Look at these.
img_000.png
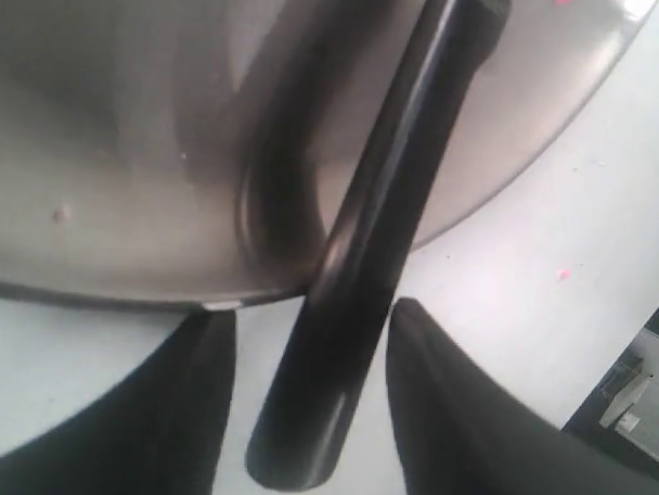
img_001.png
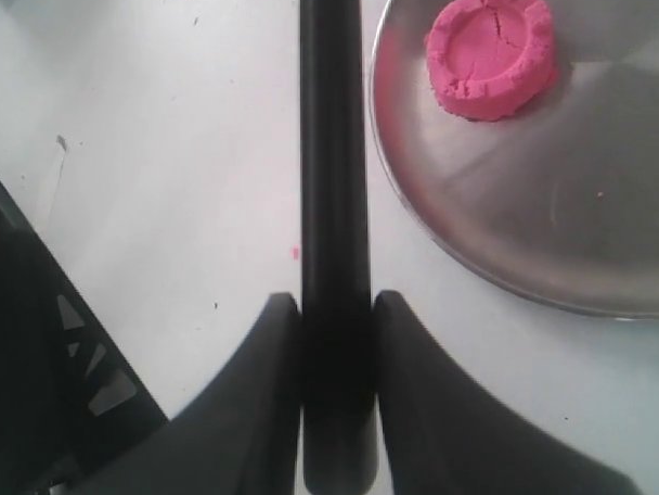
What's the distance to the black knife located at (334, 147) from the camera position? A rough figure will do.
approx. 12cm

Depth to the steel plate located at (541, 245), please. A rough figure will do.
approx. 27cm

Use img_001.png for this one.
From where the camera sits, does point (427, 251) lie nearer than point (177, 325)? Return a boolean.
true

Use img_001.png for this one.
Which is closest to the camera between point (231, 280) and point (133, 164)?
point (231, 280)

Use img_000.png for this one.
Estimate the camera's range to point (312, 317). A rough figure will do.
approx. 12cm

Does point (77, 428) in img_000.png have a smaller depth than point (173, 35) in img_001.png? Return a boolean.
true

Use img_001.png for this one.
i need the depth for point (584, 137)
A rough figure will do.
approx. 27cm

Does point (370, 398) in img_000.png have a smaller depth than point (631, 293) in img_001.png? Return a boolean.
true

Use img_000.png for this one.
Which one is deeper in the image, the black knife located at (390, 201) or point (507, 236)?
point (507, 236)

